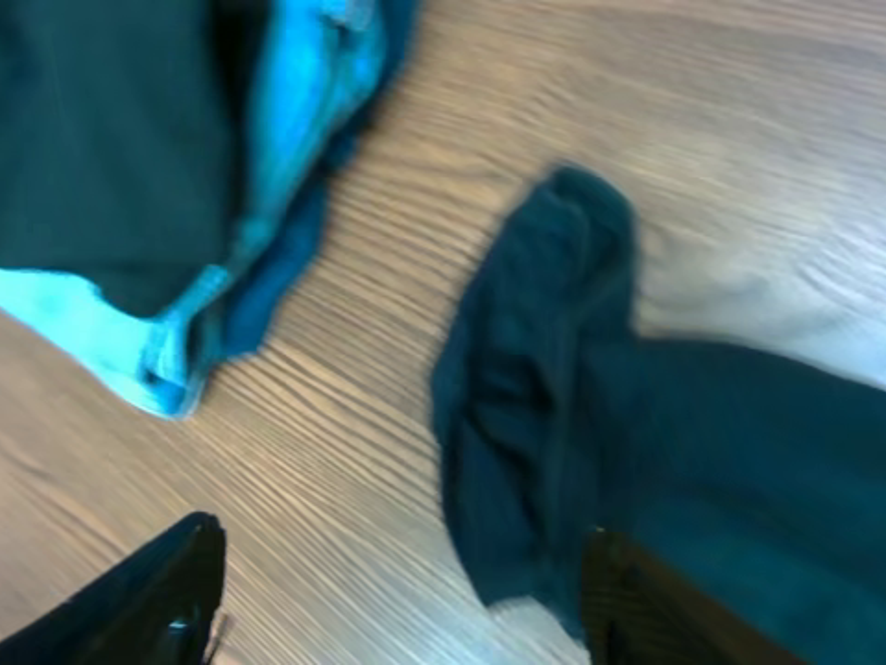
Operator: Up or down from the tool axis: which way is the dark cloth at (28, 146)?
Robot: up
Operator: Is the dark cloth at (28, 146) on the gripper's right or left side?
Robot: left
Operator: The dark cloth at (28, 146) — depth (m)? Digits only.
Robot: 0.25
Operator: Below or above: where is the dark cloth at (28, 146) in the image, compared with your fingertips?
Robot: above
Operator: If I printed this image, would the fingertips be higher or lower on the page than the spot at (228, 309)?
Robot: lower
